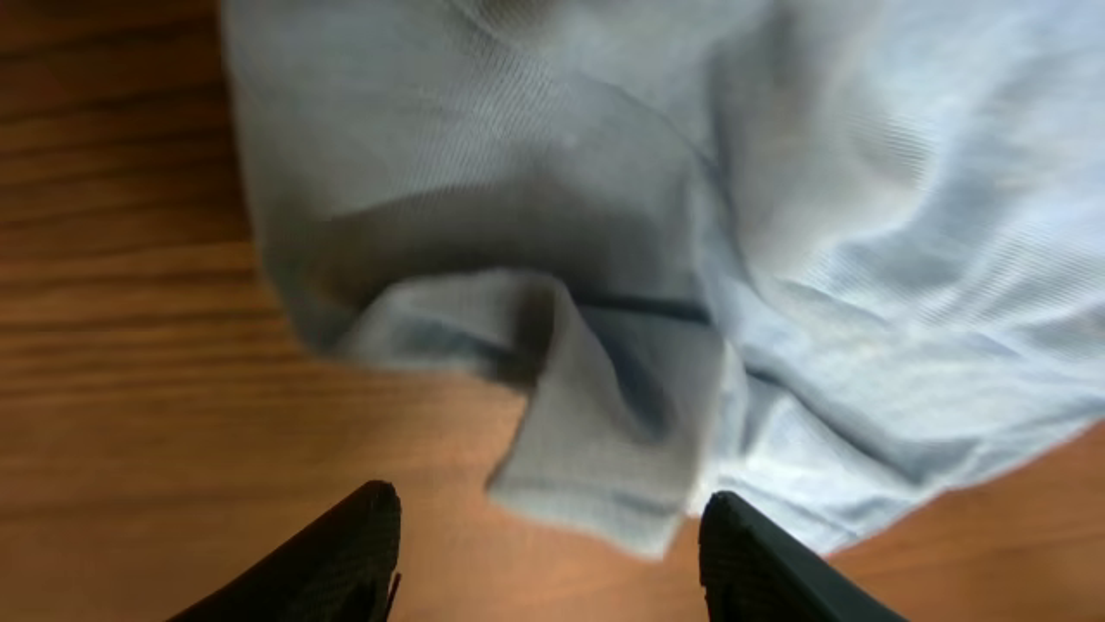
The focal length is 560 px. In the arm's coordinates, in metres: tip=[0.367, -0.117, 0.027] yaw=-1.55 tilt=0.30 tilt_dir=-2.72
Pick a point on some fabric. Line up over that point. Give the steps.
Fabric: at (715, 215)
Where the gripper would land: (545, 481)
Gap right in the picture ≈ 0.035 m
Gap up in the picture ≈ 0.034 m
Picture right, in the arm's axes = (cos(yaw), sin(yaw)) = (cos(-1.55), sin(-1.55)) = (0.021, -1.000)
Picture up, in the arm's axes = (-sin(yaw), cos(yaw)) = (1.000, 0.021)
Move = gap right * picture right + gap up * picture up = 0.035 * (0.021, -1.000) + 0.034 * (1.000, 0.021) = (0.035, -0.034) m
New position = tip + move = (0.367, -0.117) + (0.035, -0.034) = (0.402, -0.151) m
Length of the move = sqrt(0.035^2 + (-0.034)^2) = 0.049 m
Lined up to begin with (within 0.02 m)? 0.049 >= 0.02, so no
